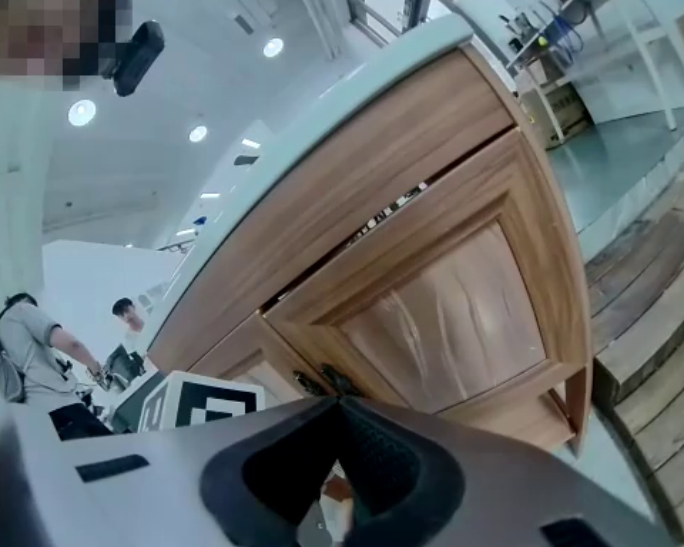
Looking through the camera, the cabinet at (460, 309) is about 6.8 inches away.
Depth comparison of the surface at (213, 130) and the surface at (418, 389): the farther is the surface at (213, 130).
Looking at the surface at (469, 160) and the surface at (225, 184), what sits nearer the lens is the surface at (469, 160).
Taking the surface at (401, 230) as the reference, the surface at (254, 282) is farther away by 1.5 inches.
